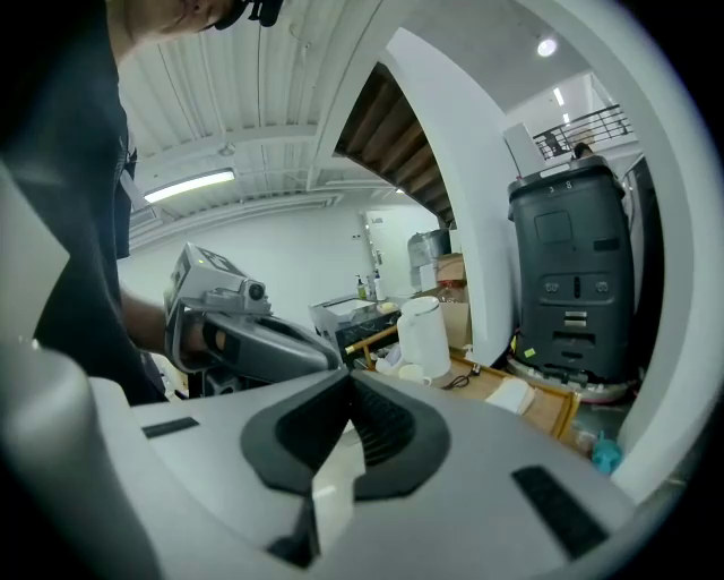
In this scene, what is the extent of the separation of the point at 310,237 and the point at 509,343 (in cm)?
323.8

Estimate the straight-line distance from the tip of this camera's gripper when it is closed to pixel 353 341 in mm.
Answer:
614

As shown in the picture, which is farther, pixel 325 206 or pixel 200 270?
pixel 325 206

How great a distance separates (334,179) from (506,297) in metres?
2.932

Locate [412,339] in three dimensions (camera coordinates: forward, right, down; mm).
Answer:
(539, 192, 164)

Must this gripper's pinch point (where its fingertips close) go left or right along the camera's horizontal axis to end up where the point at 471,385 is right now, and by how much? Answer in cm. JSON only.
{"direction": "right", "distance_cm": 37.0}

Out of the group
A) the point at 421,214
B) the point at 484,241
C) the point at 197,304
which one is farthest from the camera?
the point at 421,214

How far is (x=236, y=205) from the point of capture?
2.364 metres

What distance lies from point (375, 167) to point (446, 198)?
123.3 centimetres

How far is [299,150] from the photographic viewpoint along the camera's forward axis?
1874 millimetres

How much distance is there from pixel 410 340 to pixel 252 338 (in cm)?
52.1

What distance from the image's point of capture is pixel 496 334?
0.787m

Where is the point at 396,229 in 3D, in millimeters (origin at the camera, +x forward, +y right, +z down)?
(3707, 958, -1378)

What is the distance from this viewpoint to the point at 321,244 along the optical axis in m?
3.214

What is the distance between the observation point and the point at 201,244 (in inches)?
97.05

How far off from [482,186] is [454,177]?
236mm

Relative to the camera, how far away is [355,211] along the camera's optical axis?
3.444m

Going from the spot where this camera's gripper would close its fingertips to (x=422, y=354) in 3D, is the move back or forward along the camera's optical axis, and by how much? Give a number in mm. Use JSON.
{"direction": "forward", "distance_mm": 427}

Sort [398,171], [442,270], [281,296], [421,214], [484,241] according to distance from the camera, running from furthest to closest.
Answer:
1. [421,214]
2. [281,296]
3. [398,171]
4. [442,270]
5. [484,241]

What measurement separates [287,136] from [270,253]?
77.49 inches

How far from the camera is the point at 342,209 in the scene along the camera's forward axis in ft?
10.972

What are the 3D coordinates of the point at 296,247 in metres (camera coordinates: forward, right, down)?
(3.059, -1.072, -0.793)

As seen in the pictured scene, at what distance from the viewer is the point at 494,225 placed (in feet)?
2.547

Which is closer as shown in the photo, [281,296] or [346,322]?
[346,322]

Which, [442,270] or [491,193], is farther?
[442,270]

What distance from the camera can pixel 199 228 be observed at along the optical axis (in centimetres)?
237.9

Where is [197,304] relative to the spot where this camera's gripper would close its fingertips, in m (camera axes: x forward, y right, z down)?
(0.009, -0.127, -0.041)
